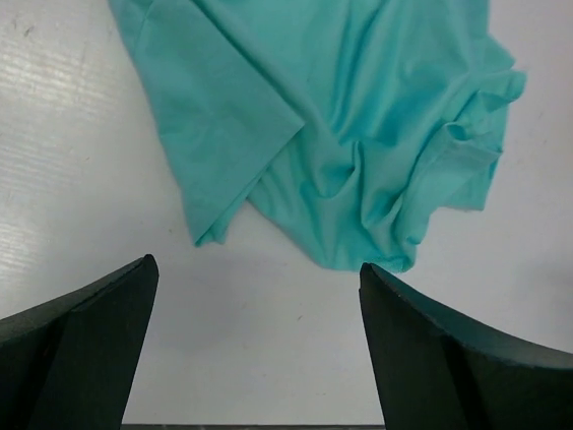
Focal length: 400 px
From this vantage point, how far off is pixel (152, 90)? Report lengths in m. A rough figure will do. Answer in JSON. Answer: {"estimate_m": 0.29}
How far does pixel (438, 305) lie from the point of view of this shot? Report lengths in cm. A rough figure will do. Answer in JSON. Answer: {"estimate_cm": 10}
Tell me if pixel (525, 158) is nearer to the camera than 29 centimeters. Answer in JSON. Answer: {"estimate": false}
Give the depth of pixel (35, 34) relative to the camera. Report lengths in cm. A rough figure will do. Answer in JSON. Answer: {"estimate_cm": 26}
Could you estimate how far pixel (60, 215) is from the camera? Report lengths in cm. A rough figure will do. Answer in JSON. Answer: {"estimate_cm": 28}
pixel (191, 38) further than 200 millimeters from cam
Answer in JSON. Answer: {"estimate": true}
